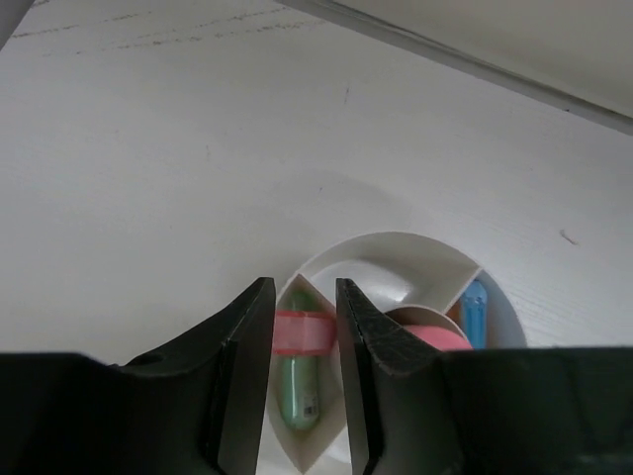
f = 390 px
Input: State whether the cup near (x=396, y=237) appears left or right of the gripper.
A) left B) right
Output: B
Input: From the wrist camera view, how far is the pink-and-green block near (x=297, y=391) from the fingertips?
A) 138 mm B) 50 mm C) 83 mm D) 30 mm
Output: C
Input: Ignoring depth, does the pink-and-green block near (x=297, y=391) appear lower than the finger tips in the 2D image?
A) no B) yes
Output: B
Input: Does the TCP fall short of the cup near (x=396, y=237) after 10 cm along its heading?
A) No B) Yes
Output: A
